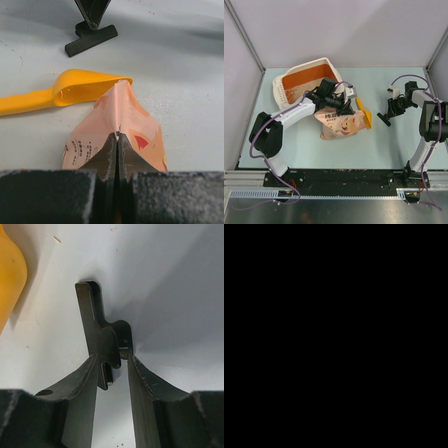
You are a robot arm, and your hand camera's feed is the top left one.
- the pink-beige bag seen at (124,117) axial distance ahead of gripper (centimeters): 2
